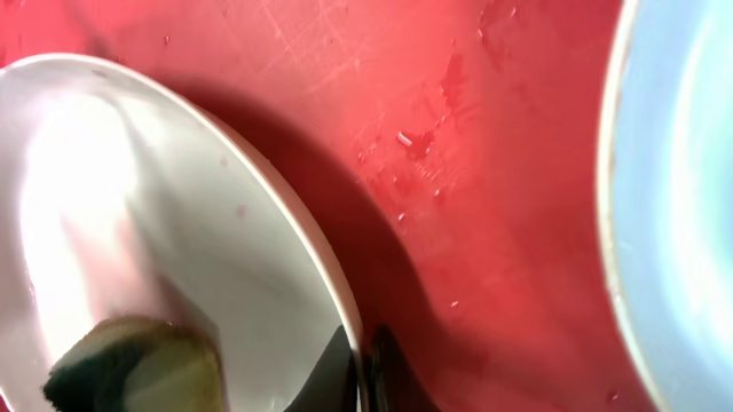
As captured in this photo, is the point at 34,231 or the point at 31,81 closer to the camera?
the point at 31,81

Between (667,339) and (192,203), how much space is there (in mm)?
123

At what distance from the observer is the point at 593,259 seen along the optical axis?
0.252 feet

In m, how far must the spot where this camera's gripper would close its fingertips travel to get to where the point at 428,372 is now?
0.021

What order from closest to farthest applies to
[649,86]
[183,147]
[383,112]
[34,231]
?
[649,86], [383,112], [183,147], [34,231]

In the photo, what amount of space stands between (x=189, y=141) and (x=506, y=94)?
0.282 feet

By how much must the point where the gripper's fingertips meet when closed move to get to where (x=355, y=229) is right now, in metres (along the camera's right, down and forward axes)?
(-0.002, -0.028, 0.003)

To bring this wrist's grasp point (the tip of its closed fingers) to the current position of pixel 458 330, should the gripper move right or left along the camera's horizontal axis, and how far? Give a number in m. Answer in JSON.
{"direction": "right", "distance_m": 0.024}

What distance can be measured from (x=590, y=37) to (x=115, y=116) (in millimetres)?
129

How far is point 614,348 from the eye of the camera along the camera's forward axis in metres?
0.079

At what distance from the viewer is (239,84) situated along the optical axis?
0.332 feet

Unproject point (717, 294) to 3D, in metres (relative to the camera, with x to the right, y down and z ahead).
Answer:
(0.067, 0.017, 0.070)

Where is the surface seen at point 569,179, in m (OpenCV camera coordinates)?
(0.042, -0.005, 0.075)

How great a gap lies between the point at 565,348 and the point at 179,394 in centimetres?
10.8

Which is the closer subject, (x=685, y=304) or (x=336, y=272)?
(x=685, y=304)

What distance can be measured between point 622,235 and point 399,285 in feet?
0.165

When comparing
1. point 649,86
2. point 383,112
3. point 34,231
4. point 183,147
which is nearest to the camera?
point 649,86

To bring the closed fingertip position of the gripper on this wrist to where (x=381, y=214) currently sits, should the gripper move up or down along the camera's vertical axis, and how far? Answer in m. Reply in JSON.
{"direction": "up", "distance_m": 0.032}

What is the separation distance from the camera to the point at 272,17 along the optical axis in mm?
93

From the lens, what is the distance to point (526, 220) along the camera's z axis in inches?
3.16

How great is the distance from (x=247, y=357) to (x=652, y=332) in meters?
0.107

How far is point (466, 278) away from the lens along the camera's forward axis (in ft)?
0.291

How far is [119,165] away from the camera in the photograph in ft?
0.396

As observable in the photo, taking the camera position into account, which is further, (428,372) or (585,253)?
(428,372)

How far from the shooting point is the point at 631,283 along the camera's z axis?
7.5cm

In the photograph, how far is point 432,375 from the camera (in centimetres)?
9.8

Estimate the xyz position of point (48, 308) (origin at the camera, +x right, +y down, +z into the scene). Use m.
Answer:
(-0.135, 0.045, 0.158)
